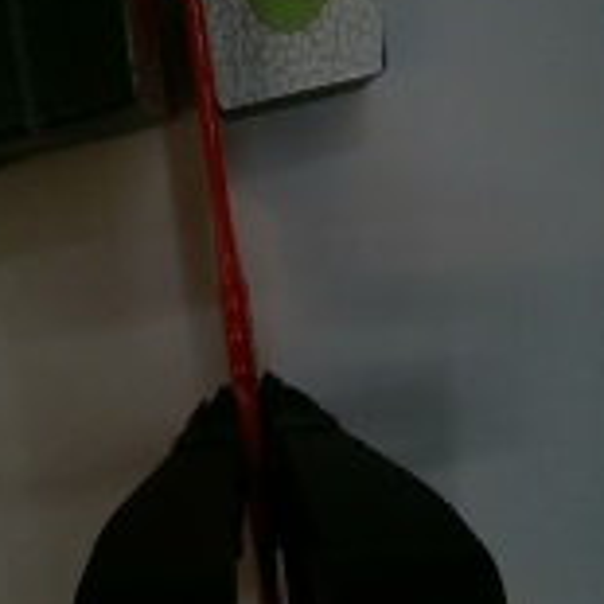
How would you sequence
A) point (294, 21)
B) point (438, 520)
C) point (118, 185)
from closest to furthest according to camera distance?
point (438, 520) → point (294, 21) → point (118, 185)

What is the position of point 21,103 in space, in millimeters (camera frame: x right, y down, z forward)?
(-54, -29, 113)

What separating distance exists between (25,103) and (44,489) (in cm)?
8.5

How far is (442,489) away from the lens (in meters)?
0.164

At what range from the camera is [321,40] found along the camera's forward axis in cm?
11.9

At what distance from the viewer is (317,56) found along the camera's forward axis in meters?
0.119

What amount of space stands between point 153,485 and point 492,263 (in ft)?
0.328

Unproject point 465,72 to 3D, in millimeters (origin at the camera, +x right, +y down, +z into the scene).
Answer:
(38, -41, 153)

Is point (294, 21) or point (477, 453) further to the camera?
point (477, 453)

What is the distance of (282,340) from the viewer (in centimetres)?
15.9

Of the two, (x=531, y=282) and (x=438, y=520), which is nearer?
(x=438, y=520)

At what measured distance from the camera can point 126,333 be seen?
0.515 feet

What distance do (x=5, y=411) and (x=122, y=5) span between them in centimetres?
9.2

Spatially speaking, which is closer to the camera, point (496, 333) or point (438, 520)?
point (438, 520)

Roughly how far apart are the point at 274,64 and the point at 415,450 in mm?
84

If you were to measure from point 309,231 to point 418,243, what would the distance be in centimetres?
2.7

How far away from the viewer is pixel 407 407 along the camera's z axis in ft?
0.530

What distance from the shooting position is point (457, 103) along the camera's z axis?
153mm

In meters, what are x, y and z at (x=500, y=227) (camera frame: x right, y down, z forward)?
(0.048, -0.013, 0.157)

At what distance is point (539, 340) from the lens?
16.0 centimetres

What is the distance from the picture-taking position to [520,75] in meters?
0.153

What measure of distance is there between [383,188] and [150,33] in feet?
0.204

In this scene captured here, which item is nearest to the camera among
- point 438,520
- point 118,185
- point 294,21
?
point 438,520
